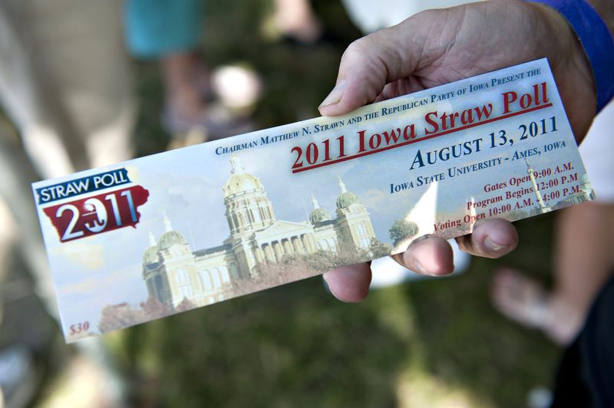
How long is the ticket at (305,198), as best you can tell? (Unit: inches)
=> 8 in
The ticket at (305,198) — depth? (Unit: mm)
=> 224 mm
